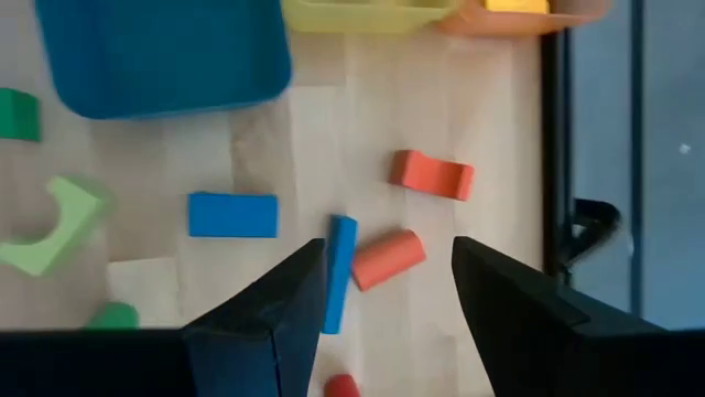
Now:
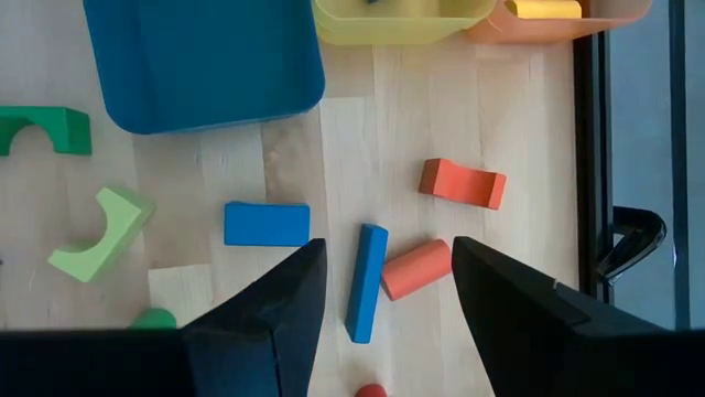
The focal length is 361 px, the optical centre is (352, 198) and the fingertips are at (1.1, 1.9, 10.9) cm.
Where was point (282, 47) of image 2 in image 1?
[249, 33]
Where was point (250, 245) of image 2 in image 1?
[217, 236]
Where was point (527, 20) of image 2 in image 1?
[495, 13]
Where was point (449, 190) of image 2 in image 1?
[419, 181]
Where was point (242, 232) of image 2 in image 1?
[209, 223]
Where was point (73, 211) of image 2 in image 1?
[22, 200]
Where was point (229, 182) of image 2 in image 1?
[194, 171]
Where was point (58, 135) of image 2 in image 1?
[4, 118]
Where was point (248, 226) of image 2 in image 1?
[215, 217]
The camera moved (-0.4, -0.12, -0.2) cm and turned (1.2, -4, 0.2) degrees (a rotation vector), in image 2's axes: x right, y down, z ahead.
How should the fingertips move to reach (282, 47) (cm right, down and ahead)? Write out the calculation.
In image 1: (249, 33)
Lens distortion: small
Without the rotation = (249, 33) rotated by (-1.2, 4, -0.2) degrees = (276, 45)
Shift in x = 276 - 282 = -6 px, too small to triangulate
Depth by eye: about 27.9 cm
Right of the camera = (x - centre x) * depth / focal length = (282 - 352) * 27.9 / 361 = -5.4 cm
Down from the camera = (y - centre y) * depth / focal length = (47 - 198) * 27.9 / 361 = -11.7 cm
From the fingertips = (right, down, depth) - fingertips = (-5.4, -11.7, 27.9) - (1.1, 1.9, 10.9) = (-6.5, -13.6, 17.0) cm
Between the fingers? no
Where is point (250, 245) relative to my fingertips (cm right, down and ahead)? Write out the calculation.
In image 1: (217, 236)
Lens distortion: small
Without the rotation = (217, 236) rotated by (-1.2, 4, -0.2) degrees = (245, 243)
Shift in x = 245 - 250 = -5 px, too small to triangulate
Depth by eye: about 25.7 cm
Right of the camera = (x - centre x) * depth / focal length = (250 - 352) * 25.7 / 361 = -7.3 cm
Down from the camera = (y - centre y) * depth / focal length = (245 - 198) * 25.7 / 361 = 3.3 cm
From the fingertips = (right, down, depth) - fingertips = (-7.3, 3.3, 25.7) - (1.1, 1.9, 10.9) = (-8.4, 1.4, 14.8) cm
Between the fingers? no
